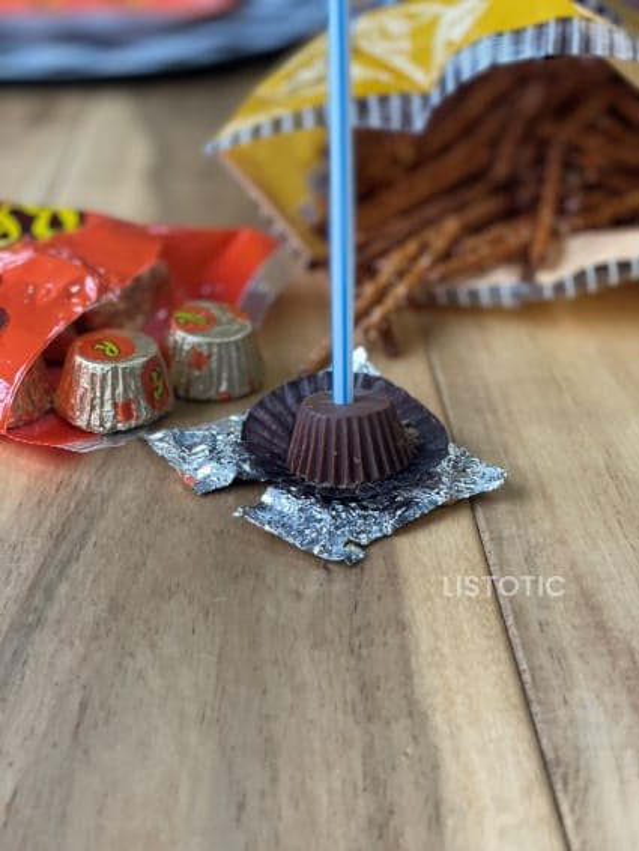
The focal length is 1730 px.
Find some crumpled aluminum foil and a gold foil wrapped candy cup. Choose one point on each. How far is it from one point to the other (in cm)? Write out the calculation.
Crumpled aluminum foil: pixel (317, 511), depth: about 41.2 cm
Gold foil wrapped candy cup: pixel (113, 382), depth: about 44.7 cm
Gap across the image: about 6.2 cm
Depth gap = 44.7 - 41.2 = 3.5 cm
Total distance = sqrt(gap across the image^2 + depth gap^2) = sqrt(6.2^2 + 3.5^2) = 7.1 cm
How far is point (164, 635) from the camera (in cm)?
38.0
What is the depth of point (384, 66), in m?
0.529
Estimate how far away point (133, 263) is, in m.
0.498
